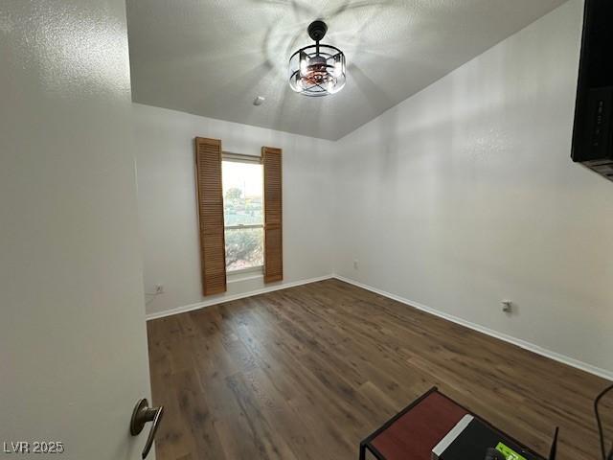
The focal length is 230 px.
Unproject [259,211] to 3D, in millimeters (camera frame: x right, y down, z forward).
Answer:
(-760, -300, 3635)

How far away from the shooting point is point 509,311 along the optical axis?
7.43ft

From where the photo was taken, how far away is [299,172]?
12.8ft

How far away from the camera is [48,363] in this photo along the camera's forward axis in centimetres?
30

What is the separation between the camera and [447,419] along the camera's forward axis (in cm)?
104

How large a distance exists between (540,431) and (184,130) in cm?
415

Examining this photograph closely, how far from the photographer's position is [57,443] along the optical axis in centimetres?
30

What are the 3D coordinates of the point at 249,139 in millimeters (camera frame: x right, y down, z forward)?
(-844, -1341, 3357)

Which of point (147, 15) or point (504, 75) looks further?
point (504, 75)

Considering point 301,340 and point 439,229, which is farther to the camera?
point 439,229

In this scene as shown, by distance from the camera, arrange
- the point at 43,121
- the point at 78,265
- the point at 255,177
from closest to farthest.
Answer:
the point at 43,121 → the point at 78,265 → the point at 255,177

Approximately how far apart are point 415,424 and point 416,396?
74 centimetres

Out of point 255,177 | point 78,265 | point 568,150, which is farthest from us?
point 255,177

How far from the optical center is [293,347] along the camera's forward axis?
7.30ft

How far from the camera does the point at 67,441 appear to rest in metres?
0.32

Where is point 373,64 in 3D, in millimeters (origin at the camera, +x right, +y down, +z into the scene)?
(704, -1748, 2398)

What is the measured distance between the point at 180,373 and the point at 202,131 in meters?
2.75

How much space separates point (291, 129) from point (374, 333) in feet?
10.3

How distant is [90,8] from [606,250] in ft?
10.2

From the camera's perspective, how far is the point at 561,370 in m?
1.88

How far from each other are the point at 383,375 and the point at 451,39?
121 inches

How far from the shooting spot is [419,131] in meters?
2.92

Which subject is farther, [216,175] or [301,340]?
[216,175]
